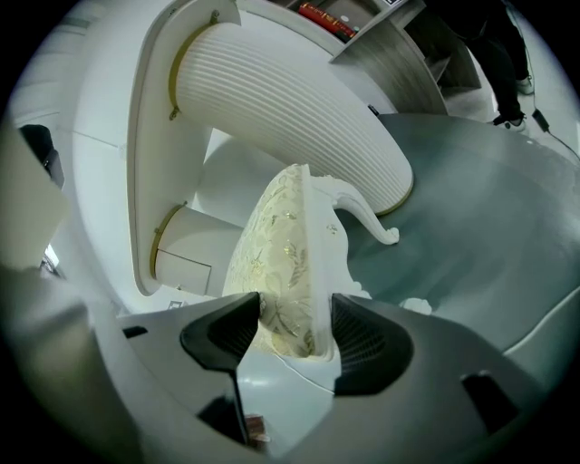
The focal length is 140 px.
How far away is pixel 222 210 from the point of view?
0.791 metres

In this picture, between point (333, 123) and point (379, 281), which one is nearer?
point (333, 123)

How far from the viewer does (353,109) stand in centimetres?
20.3

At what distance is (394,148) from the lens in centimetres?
26.5

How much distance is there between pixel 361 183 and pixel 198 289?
64.8 centimetres

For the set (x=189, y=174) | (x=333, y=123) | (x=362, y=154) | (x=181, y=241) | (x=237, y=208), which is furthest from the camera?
(x=237, y=208)

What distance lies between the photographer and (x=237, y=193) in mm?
749

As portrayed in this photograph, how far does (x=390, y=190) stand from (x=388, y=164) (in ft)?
0.266

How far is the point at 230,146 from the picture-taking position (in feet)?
1.951

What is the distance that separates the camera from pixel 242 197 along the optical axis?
0.766 meters

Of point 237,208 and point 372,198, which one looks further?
point 237,208

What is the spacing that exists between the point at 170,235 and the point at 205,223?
16.5cm

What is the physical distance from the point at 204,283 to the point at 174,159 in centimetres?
46.2

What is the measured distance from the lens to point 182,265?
411 mm

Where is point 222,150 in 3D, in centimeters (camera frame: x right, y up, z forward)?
(-36.0, 40.1, 60.0)

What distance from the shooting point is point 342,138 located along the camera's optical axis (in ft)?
0.778

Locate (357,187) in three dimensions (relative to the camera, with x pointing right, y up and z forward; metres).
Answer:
(0.165, 0.107, 0.321)

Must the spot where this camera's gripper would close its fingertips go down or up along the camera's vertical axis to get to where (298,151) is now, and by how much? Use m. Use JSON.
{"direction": "up", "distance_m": 0.220}

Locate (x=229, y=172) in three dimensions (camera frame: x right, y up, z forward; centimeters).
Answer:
(-34.2, 30.6, 67.3)

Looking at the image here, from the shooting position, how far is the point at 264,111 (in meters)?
0.198

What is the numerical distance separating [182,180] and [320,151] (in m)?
0.582

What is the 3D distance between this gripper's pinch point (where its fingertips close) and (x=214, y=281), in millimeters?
486

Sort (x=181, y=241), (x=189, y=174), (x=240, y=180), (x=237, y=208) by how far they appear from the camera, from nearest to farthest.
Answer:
(x=181, y=241) < (x=189, y=174) < (x=240, y=180) < (x=237, y=208)

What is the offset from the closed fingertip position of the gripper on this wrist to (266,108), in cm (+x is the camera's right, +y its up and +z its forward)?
(-3.8, 26.6, 8.6)

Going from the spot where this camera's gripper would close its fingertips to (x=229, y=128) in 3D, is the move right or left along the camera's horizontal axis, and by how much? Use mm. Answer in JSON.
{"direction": "left", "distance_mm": 123}

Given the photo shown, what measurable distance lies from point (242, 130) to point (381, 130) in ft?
0.998

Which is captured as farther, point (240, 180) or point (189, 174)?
point (240, 180)
